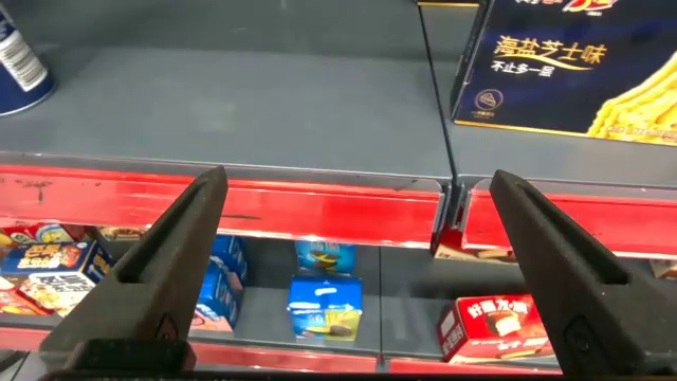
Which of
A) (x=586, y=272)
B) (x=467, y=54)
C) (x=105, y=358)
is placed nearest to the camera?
(x=105, y=358)

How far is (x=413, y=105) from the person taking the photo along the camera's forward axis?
257 mm

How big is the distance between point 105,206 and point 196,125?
82 mm

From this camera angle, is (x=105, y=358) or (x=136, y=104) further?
(x=136, y=104)

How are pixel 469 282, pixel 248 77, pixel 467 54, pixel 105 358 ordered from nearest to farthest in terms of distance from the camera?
pixel 105 358, pixel 467 54, pixel 248 77, pixel 469 282

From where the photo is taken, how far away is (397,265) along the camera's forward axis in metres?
0.593

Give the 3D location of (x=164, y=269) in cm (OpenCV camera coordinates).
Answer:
(-4.0, 1.8, 7.9)

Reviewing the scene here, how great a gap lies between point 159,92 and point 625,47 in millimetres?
307

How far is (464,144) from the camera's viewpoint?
22.9 centimetres

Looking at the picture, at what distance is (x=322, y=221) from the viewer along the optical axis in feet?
0.742

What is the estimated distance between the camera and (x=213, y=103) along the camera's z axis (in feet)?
0.857

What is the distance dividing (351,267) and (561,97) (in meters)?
0.424

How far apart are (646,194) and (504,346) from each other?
316mm

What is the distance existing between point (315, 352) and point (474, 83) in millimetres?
434

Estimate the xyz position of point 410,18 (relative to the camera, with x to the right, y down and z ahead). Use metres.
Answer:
(0.073, -0.170, 0.342)

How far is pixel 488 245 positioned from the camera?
0.727 ft

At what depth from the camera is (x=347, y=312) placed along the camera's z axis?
45.5cm

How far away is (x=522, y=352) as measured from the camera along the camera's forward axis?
0.458 metres

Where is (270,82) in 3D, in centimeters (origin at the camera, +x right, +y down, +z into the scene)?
(-5.4, -8.6, 27.7)

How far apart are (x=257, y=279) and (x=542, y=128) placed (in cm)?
47.8

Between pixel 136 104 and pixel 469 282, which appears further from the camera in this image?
pixel 469 282

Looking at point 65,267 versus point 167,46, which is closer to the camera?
point 167,46

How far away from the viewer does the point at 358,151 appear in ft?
0.745
